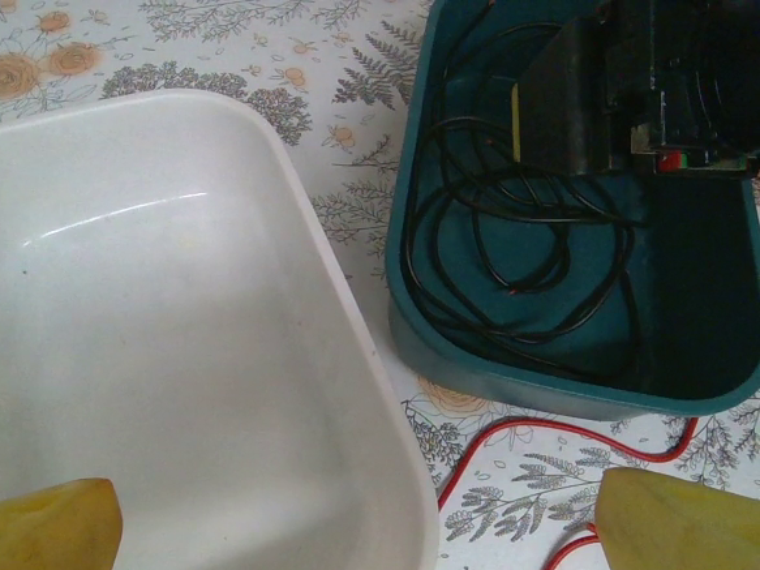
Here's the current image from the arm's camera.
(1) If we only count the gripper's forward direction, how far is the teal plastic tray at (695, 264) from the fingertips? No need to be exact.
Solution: Around 0.17 m.
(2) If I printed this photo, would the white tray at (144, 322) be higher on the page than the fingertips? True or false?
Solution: True.
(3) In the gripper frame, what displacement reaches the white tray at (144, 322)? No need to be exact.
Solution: Left: 0.10 m / down: 0.04 m / forward: 0.15 m.
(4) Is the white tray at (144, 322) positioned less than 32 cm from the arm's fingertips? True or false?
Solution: True.
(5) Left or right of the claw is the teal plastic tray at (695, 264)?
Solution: Right.
